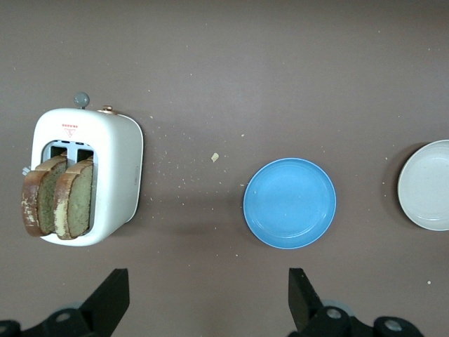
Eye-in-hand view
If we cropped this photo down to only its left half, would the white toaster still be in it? yes
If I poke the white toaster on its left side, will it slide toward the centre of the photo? yes
